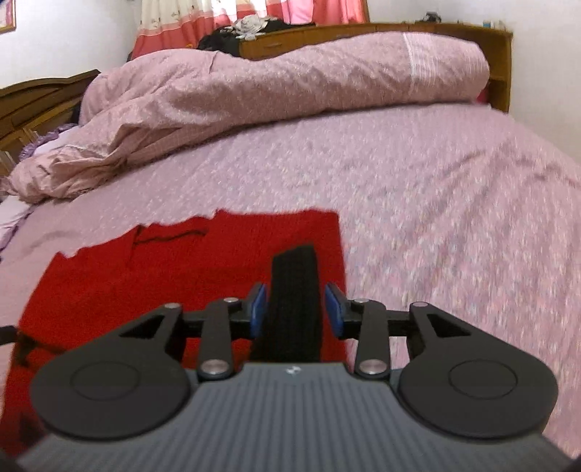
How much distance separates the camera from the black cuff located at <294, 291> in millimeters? 179 mm
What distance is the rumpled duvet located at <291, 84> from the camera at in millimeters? 549 mm
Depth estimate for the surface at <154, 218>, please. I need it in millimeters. 394 mm
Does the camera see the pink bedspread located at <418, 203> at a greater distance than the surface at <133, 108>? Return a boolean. False
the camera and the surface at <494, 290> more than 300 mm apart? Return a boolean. False
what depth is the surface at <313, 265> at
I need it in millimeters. 202 mm
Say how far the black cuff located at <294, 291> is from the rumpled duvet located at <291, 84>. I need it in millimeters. 518 mm
